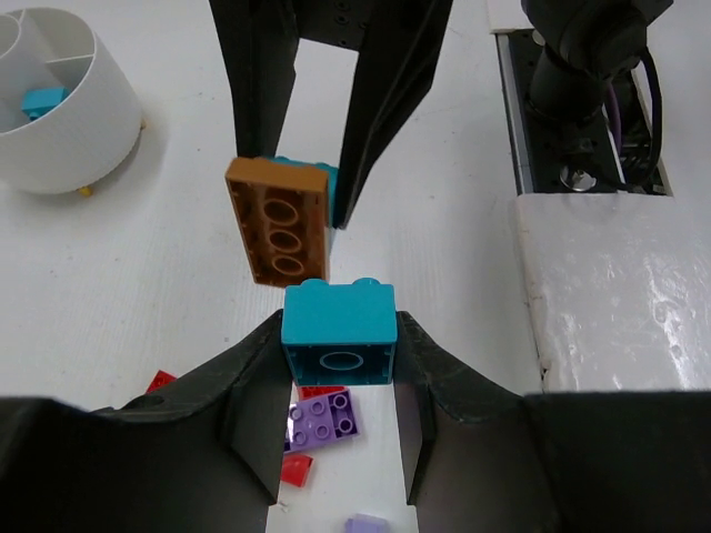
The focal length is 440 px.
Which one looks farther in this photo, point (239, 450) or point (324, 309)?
point (324, 309)

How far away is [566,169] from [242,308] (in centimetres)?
30.1

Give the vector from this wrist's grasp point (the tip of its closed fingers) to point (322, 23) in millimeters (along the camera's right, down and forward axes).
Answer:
(-9, -118, 26)

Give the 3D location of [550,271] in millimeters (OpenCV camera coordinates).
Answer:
(152, -1, 344)

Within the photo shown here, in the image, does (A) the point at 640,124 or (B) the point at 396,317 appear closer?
(B) the point at 396,317

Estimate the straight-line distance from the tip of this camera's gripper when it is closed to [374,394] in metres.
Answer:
0.18

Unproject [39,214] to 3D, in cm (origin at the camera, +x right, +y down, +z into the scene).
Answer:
(-30.0, -5.4, 40.4)

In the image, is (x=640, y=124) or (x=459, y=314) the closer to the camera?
(x=459, y=314)

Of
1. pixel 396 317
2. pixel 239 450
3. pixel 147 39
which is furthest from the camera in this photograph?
pixel 147 39

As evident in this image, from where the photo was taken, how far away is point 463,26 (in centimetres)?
46.4

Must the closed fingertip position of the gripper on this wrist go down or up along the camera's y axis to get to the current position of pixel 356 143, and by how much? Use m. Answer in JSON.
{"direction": "up", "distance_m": 0.062}

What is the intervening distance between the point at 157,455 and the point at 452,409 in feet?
0.14

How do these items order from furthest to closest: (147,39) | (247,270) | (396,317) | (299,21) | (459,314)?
(147,39)
(247,270)
(459,314)
(299,21)
(396,317)

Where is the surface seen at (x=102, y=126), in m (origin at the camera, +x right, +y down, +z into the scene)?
(-0.217, -0.125, 0.365)

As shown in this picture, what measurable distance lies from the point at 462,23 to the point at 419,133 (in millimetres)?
159

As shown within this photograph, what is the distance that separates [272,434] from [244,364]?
0.02 metres

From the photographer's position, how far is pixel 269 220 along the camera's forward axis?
15.0 centimetres

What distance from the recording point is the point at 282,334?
12.1 cm

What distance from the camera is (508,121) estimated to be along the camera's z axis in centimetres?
41.4

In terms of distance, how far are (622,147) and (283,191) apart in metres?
0.38

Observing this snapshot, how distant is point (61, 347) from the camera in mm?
349

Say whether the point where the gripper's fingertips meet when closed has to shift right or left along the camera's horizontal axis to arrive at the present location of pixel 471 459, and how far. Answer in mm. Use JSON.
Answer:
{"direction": "right", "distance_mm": 19}

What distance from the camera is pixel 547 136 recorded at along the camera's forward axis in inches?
15.53

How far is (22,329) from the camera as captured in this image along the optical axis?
0.36 metres

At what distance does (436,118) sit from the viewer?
0.42 m

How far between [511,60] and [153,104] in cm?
37.2

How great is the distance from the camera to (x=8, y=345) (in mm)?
352
